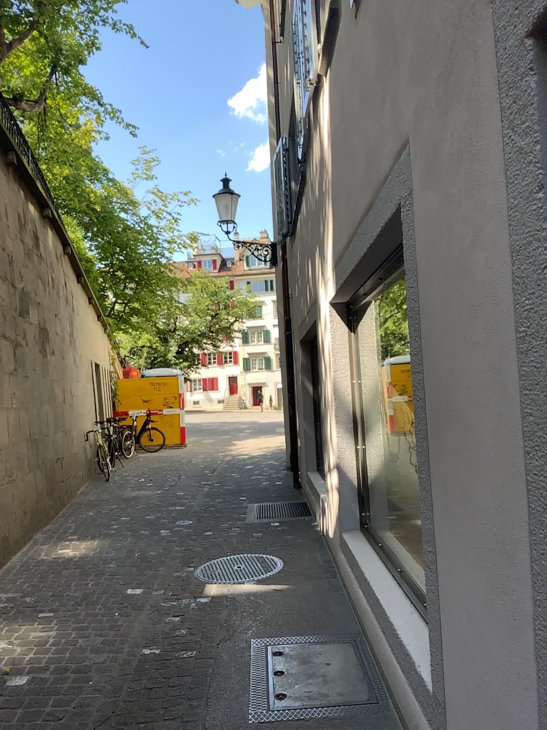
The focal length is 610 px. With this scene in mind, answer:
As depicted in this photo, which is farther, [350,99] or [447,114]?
[350,99]

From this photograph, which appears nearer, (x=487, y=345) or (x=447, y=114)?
(x=487, y=345)

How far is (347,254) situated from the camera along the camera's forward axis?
3.35m

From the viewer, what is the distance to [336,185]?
13.1 feet

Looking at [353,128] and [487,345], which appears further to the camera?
[353,128]

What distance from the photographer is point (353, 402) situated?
4.99 m

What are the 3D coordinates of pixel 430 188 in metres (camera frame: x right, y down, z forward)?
(0.45, -0.50, 1.76)

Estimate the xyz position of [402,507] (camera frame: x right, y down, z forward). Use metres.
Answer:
(0.75, 0.85, 3.59)

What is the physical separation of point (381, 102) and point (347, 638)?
9.04 feet

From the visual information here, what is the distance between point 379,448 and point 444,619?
8.33ft

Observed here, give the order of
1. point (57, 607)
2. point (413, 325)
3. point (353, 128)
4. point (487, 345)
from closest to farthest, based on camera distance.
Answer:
point (487, 345), point (413, 325), point (353, 128), point (57, 607)

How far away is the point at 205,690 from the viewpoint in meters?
2.99

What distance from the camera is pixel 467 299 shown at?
1.51 m

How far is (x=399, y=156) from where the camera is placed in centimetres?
210

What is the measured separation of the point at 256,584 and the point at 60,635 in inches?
55.1

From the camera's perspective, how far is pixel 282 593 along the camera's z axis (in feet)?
14.0

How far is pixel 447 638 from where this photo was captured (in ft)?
5.91

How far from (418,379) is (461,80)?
931 millimetres

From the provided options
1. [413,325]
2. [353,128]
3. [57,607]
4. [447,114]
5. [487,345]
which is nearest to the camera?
[487,345]

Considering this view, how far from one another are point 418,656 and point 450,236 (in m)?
1.47

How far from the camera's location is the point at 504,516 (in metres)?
1.32

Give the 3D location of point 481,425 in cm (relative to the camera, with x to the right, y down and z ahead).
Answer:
(49, 15, 145)

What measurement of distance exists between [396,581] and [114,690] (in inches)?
59.9
